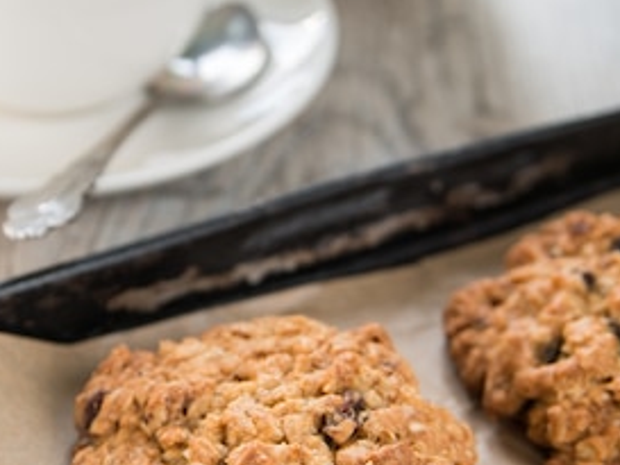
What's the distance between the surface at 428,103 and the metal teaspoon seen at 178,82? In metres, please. approx 0.087m
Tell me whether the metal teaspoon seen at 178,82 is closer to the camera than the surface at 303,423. no
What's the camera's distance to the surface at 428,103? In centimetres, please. 81.3cm.
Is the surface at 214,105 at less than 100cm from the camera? yes
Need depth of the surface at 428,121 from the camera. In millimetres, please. About 805mm.
